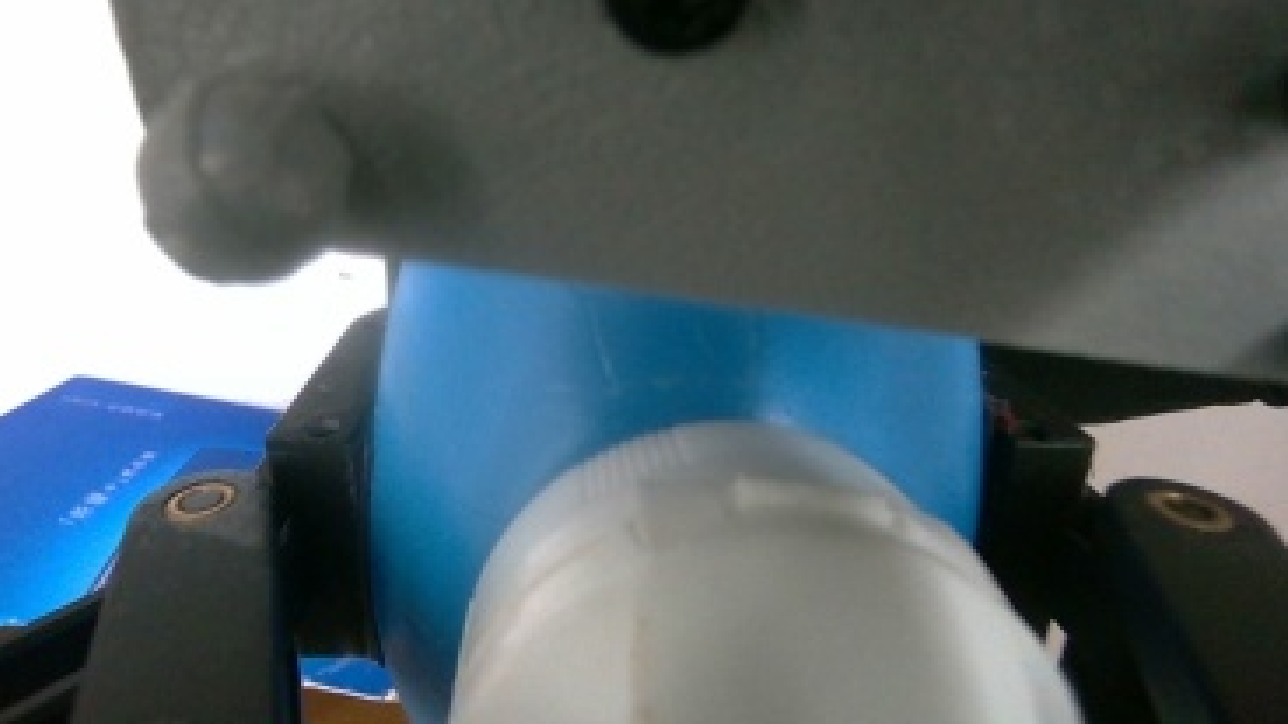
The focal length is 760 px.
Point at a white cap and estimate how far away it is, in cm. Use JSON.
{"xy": [747, 603], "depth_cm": 4.7}
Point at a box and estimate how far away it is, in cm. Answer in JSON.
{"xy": [43, 498], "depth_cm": 27.9}
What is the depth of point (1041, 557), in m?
0.075
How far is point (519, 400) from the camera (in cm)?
6.5
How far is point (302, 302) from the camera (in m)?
0.362
